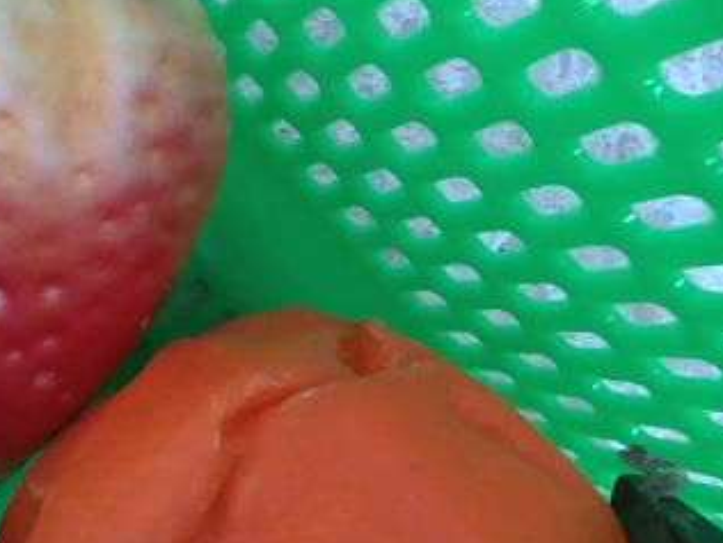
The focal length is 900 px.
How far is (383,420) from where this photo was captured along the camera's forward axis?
3.17 inches

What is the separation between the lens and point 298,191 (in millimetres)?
134

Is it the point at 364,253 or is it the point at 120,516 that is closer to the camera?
the point at 120,516

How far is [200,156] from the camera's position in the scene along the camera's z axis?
8.9 centimetres

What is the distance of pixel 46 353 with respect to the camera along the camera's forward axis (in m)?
0.086

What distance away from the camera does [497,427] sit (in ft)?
0.292

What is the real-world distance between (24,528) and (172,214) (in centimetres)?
3.2

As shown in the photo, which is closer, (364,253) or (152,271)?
(152,271)

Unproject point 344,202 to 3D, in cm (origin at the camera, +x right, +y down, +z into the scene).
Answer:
(-0.3, -1.0, 13.0)

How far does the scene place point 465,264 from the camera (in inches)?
4.96

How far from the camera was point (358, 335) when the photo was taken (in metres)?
0.093

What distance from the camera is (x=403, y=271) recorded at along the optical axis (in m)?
0.136

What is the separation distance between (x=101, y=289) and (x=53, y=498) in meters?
0.020

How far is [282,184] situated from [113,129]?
2.23 inches

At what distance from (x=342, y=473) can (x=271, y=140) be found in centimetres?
6.5

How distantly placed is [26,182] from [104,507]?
28 mm

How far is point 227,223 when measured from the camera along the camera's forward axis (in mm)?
134

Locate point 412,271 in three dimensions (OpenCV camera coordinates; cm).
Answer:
(0.7, 0.0, 13.5)

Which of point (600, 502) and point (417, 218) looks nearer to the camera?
point (600, 502)

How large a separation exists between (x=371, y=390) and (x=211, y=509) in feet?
0.059

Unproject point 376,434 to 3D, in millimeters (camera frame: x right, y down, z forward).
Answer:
(1, 14, 79)
